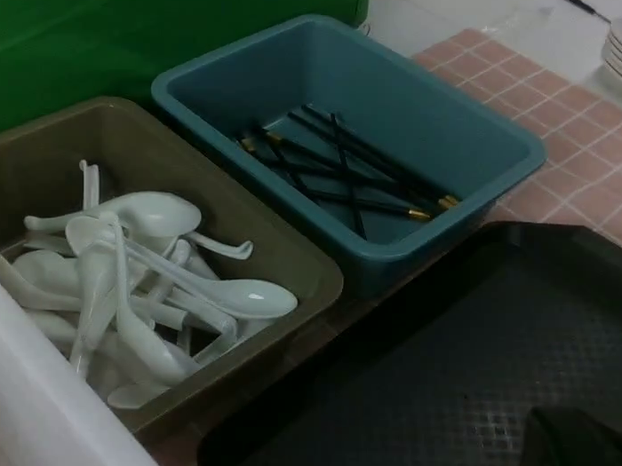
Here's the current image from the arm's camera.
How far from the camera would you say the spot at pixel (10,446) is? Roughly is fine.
about 51 cm

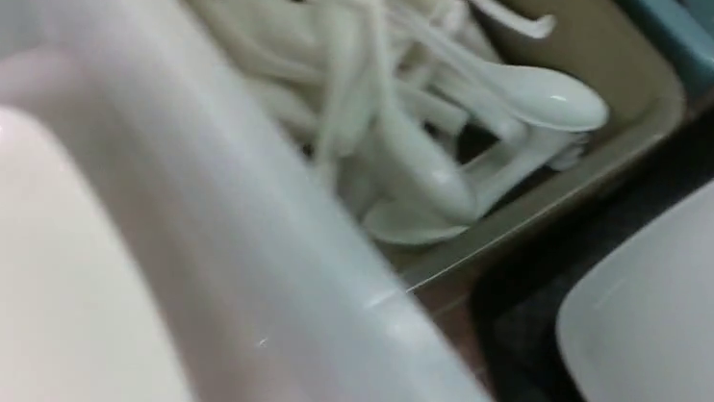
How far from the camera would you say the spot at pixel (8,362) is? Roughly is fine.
about 42 cm

